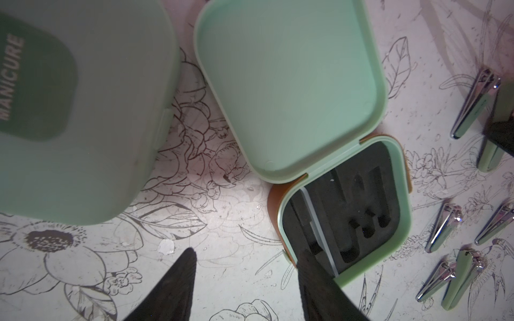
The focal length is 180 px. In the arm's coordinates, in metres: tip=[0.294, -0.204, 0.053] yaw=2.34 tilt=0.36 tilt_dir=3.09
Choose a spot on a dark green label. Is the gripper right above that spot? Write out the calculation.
Dark green label: at (38, 68)
Where the gripper would land: (233, 216)
Offset right in the picture ≈ -0.080 m
Offset up in the picture ≈ 0.087 m
Picture right, in the arm's axes = (cos(yaw), sin(yaw)) = (cos(2.34), sin(2.34)) = (-0.696, 0.718)
Picture up, in the arm's axes = (-sin(yaw), cos(yaw)) = (-0.718, -0.696)
Move = offset right × picture right + offset up × picture up = -0.080 × (-0.696, 0.718) + 0.087 × (-0.718, -0.696) = (-0.007, -0.118) m
New position = tip + move = (0.294, -0.204) + (-0.007, -0.118) = (0.287, -0.322) m
Length of the move = √((-0.007)² + (-0.118)²) = 0.118 m
Lined up (within 0.02 m)? 0.118 ≥ 0.02, so no
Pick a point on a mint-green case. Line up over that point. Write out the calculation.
Mint-green case: at (288, 57)
Where the gripper would land: (233, 216)
Offset right in the picture ≈ 0.037 m
Offset up in the picture ≈ 0.103 m
Picture right, in the arm's axes = (cos(yaw), sin(yaw)) = (cos(2.34), sin(2.34)) = (-0.696, 0.718)
Picture up, in the arm's axes = (-sin(yaw), cos(yaw)) = (-0.718, -0.696)
Move = offset right × picture right + offset up × picture up = 0.037 × (-0.696, 0.718) + 0.103 × (-0.718, -0.696) = (-0.100, -0.045) m
New position = tip + move = (0.294, -0.204) + (-0.100, -0.045) = (0.194, -0.249) m
Length of the move = √((-0.100)² + (-0.045)²) = 0.110 m
Lined up before moving (within 0.02 m)? 0.110 ≥ 0.02, so no
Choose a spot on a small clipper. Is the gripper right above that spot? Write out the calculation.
Small clipper: at (450, 214)
Where the gripper would land: (233, 216)
Offset right in the picture ≈ 0.225 m
Offset up in the picture ≈ -0.025 m
Picture right, in the arm's axes = (cos(yaw), sin(yaw)) = (cos(2.34), sin(2.34)) = (-0.696, 0.718)
Picture up, in the arm's axes = (-sin(yaw), cos(yaw)) = (-0.718, -0.696)
Move = offset right × picture right + offset up × picture up = 0.225 × (-0.696, 0.718) + (-0.025) × (-0.718, -0.696) = (-0.139, 0.179) m
New position = tip + move = (0.294, -0.204) + (-0.139, 0.179) = (0.155, -0.025) m
Length of the move = √((-0.139)² + 0.179²) = 0.227 m
Lined up (within 0.02 m)? 0.227 ≥ 0.02, so no
